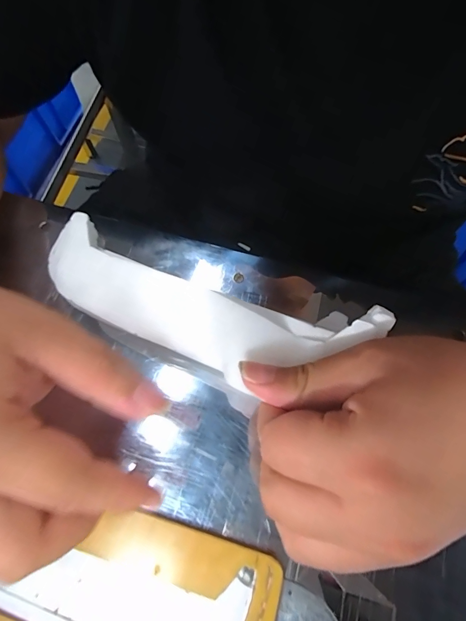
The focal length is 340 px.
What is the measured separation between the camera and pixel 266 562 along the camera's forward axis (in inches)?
7.38

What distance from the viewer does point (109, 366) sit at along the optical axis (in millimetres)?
150

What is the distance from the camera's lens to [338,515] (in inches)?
4.81

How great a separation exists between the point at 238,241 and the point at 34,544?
1.098 ft

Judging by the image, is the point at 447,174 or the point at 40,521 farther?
the point at 447,174

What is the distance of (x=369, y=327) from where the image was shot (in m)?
0.17

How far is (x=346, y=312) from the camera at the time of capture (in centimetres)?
37.5

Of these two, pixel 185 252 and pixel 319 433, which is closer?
pixel 319 433

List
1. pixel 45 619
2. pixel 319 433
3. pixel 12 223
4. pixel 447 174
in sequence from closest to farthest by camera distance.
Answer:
pixel 319 433, pixel 45 619, pixel 447 174, pixel 12 223

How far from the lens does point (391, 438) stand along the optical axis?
11.2 cm

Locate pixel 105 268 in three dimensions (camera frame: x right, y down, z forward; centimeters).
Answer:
(-8.0, -2.7, 21.4)

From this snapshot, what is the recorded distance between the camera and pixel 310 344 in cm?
17.6

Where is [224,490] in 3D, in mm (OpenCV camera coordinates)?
(-5, 109, 206)

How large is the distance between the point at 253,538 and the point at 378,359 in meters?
0.13

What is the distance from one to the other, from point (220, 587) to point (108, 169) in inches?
59.02

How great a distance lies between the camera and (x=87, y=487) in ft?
0.45

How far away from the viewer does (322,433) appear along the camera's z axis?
0.418 ft

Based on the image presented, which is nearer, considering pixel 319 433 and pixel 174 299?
pixel 319 433

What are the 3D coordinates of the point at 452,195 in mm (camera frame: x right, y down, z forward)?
(150, -79, 234)

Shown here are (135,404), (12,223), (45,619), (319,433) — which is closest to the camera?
(319,433)

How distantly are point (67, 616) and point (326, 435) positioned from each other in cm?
18.1

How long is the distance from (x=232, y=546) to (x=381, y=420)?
0.434ft
